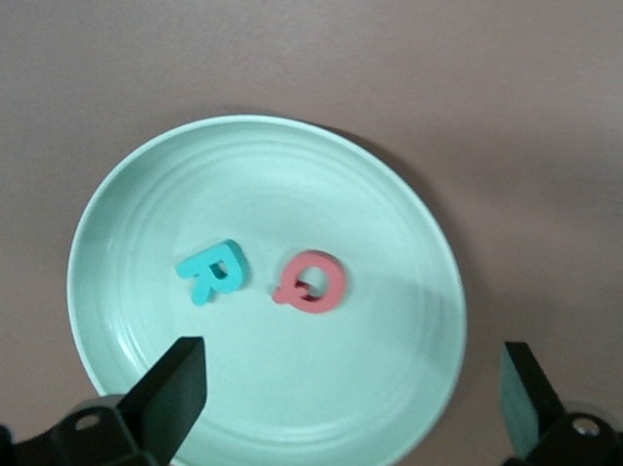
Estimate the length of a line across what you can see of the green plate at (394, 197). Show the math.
Real size ≈ 19.9 cm
Opposite edges: (67, 298), (464, 298)
Size in the image = 464 - 67 = 397 px
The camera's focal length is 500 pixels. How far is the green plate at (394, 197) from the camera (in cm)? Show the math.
Depth = focal length * real size / size in the image = 500 * 19.9 / 397 = 25.1 cm
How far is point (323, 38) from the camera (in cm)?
24.5
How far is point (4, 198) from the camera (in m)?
0.276
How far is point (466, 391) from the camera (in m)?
0.271
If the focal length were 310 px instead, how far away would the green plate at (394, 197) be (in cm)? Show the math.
Depth = focal length * real size / size in the image = 310 * 19.9 / 397 = 15.5 cm
